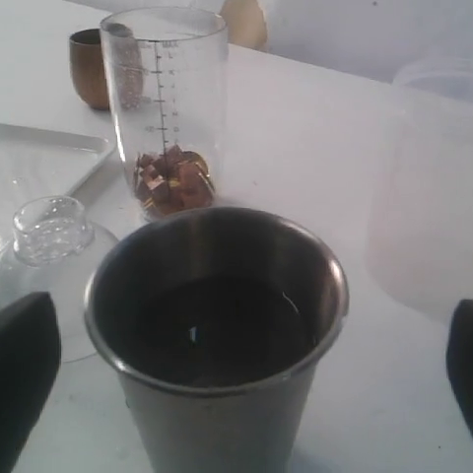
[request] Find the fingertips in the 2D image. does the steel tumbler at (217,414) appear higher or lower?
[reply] Lower
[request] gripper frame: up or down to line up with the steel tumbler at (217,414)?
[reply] down
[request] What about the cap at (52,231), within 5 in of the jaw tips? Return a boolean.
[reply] False
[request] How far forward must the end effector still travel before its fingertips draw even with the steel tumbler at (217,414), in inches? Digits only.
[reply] 0.6
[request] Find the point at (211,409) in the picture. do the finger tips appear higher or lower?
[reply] Higher
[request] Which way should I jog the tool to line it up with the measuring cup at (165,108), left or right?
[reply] left
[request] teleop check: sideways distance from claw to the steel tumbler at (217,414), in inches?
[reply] 0.4 to the left
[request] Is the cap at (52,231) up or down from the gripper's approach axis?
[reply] down
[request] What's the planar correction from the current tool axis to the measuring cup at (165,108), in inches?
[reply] 2.3 to the left, 1.0 up
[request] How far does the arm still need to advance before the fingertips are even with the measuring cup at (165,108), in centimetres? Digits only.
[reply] 23.9
